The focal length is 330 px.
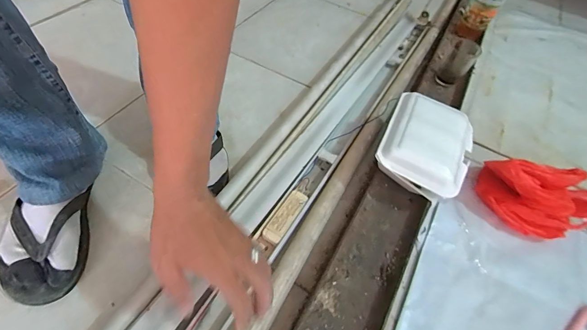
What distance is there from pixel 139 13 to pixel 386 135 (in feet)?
1.308

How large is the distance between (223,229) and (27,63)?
1.053ft

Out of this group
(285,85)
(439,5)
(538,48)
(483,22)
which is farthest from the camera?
(439,5)

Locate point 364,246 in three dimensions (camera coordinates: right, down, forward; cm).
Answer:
(10.5, 12.2, 50.0)

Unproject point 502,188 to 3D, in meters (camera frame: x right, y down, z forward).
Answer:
(0.345, 0.038, 0.561)

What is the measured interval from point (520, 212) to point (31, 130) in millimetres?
727

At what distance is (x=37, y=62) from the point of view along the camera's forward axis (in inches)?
15.32

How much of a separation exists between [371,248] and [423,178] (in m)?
0.128

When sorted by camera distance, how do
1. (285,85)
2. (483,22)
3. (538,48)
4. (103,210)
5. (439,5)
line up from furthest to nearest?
(439,5), (538,48), (483,22), (285,85), (103,210)

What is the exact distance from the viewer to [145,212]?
53.2cm

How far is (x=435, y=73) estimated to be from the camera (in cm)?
76.1

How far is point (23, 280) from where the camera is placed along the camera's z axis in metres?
0.420

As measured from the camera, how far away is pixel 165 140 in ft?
0.935

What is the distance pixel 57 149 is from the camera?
43.9 centimetres

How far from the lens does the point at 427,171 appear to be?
48.7cm

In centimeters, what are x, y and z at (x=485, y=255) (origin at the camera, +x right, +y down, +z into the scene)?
(30.4, 14.3, 53.9)

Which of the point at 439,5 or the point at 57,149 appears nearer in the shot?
the point at 57,149

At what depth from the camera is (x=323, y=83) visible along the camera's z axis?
2.285 feet

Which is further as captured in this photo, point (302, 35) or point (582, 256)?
point (302, 35)

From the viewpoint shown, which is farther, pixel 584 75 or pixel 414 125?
pixel 584 75

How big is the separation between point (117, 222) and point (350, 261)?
1.206ft

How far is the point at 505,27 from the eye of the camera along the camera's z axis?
101.3cm

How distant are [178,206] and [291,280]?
0.223 m
